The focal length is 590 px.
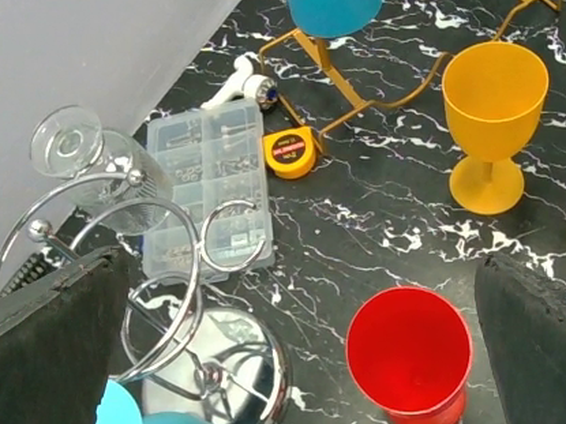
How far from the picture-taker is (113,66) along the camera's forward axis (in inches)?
27.62

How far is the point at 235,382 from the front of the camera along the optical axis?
560mm

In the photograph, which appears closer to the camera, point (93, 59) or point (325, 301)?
point (325, 301)

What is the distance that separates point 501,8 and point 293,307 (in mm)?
449

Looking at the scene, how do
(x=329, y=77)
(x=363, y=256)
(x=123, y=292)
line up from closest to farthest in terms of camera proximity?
(x=123, y=292)
(x=363, y=256)
(x=329, y=77)

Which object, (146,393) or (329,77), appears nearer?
(146,393)

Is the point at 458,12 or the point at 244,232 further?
the point at 458,12

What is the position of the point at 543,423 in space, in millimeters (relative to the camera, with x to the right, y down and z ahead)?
(48, 39, 107)

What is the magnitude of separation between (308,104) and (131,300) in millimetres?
306

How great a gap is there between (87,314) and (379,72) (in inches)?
25.03

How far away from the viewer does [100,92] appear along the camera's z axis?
69.9 centimetres

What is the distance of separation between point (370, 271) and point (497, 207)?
14.4cm

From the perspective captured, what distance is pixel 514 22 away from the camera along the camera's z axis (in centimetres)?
69.8

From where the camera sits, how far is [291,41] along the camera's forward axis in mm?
771

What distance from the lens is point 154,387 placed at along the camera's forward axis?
0.571 metres

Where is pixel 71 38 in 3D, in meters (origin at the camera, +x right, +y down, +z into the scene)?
(-0.228, -0.188, 0.640)

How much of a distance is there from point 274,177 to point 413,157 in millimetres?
158

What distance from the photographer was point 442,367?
465 mm

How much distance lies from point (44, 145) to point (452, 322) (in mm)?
313

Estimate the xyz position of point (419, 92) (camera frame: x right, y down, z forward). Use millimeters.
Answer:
(161, -141, 682)

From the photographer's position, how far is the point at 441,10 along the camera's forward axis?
0.734 metres

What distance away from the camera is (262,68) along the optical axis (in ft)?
2.484

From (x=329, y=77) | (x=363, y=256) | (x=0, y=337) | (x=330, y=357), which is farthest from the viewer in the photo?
(x=329, y=77)
